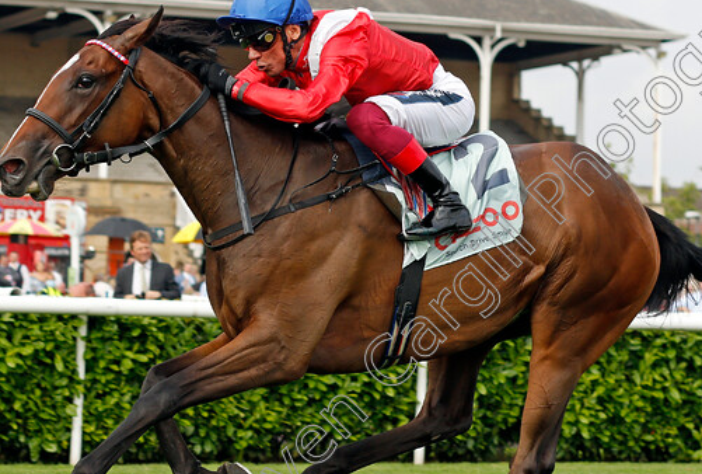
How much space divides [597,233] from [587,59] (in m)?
24.0

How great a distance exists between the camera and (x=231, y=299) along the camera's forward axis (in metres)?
4.35

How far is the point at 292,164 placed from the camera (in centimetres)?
454

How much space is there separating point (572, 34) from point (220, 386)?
21.6m

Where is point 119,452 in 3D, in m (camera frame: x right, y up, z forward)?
(-0.68, -0.63, 4.14)

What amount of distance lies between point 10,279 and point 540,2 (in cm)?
1751

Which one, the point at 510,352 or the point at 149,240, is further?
the point at 149,240

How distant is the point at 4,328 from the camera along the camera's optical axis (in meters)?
7.60

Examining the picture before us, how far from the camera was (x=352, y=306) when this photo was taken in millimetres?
4512

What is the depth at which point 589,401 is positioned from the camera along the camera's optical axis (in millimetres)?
8370

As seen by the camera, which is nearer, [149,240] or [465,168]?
[465,168]

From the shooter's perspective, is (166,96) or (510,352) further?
(510,352)

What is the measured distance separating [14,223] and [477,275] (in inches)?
445

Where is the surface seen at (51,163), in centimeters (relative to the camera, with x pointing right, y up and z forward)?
(-90, 22, 422)

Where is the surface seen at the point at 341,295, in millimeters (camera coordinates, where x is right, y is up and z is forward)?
(-31, -184, 4419)

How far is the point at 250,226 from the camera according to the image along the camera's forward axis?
4357mm

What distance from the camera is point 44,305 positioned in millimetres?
7648

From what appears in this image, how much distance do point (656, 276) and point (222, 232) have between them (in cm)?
177

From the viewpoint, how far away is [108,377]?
7.73 metres

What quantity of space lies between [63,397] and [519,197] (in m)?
3.72

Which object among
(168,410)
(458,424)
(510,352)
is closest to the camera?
(168,410)

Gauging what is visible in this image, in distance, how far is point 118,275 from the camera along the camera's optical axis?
384 inches

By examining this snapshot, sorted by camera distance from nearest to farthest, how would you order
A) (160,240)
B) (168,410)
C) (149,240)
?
(168,410) < (149,240) < (160,240)
